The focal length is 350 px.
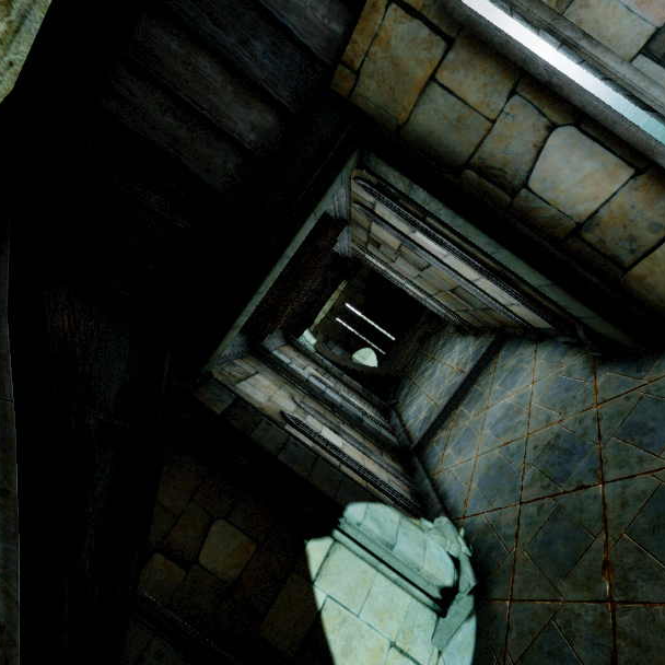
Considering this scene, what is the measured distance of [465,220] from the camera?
11.5 feet

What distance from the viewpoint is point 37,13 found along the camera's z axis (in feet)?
3.40

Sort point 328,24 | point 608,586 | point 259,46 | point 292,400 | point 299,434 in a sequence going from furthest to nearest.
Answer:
point 292,400, point 299,434, point 328,24, point 608,586, point 259,46

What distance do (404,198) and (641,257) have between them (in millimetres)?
2364

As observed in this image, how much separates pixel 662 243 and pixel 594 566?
277 cm

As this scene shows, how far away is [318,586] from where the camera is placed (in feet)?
11.1

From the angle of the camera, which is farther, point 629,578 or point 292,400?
point 292,400

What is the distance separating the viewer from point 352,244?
29.1 ft

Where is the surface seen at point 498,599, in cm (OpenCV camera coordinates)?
(154, 249, 323)

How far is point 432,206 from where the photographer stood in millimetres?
3717

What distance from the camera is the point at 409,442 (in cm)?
748

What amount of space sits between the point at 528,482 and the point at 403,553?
1592 mm

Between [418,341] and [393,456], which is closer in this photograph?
[393,456]

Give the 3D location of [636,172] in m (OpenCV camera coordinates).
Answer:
(2.55, -1.34, 2.89)

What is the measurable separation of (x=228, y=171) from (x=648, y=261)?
379 centimetres

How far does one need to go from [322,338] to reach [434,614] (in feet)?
52.6

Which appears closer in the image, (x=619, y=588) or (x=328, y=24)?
(x=619, y=588)

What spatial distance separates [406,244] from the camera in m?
5.79

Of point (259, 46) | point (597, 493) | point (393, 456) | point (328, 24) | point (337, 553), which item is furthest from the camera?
point (393, 456)

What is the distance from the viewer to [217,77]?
2.13 m

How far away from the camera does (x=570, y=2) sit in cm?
256

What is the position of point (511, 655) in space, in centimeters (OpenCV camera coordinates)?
(144, 261, 280)

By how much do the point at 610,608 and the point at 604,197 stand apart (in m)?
3.21
